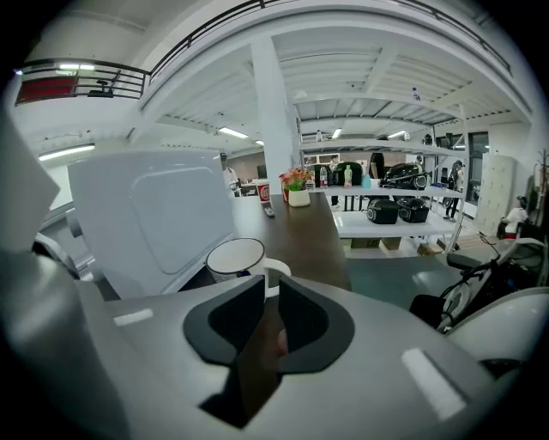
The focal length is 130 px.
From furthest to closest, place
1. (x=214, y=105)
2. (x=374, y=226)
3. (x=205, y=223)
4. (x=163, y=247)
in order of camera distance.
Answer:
1. (x=214, y=105)
2. (x=374, y=226)
3. (x=205, y=223)
4. (x=163, y=247)

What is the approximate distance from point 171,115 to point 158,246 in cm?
328.8

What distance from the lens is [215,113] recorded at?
7.661 ft

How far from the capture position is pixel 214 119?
8.537ft

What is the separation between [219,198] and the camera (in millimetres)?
300

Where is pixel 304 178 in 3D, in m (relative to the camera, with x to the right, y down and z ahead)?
(0.146, -0.180, 0.588)

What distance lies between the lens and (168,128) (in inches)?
89.46

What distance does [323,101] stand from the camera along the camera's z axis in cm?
87.6

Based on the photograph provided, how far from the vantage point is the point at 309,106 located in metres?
0.968

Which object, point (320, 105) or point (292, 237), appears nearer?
point (292, 237)

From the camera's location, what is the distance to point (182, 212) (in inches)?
8.14

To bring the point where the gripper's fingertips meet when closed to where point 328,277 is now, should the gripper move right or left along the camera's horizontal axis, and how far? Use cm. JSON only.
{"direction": "right", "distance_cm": 10.7}

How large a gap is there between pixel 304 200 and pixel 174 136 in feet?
14.143

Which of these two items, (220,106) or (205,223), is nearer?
(205,223)

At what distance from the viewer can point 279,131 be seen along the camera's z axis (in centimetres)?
93.1

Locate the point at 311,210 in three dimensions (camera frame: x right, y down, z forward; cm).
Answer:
(16.6, -2.8, 55.3)

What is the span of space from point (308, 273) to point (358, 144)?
3.684 ft

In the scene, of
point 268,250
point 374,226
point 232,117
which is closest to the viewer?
point 268,250

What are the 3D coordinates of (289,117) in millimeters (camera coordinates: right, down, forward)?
(129, -817, 912)

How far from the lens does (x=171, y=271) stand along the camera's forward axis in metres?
0.178

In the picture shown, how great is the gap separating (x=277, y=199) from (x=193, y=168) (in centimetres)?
61.3

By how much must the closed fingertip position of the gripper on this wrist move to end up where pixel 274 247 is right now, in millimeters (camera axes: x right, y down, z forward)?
(7, 27, 220)

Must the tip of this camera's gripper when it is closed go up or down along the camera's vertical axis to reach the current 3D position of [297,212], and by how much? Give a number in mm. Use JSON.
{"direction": "up", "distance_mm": 70}

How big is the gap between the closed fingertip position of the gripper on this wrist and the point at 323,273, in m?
0.162

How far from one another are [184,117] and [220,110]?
833 millimetres

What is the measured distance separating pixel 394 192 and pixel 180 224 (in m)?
1.386
